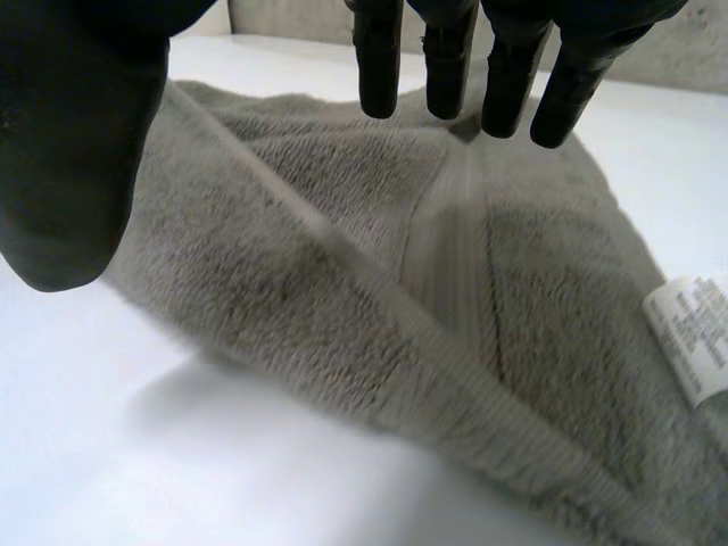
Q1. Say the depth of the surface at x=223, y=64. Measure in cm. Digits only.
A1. 58.6

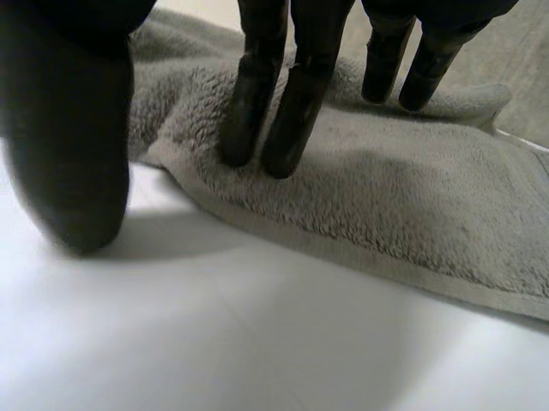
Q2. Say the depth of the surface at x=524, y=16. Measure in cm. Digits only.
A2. 45.8

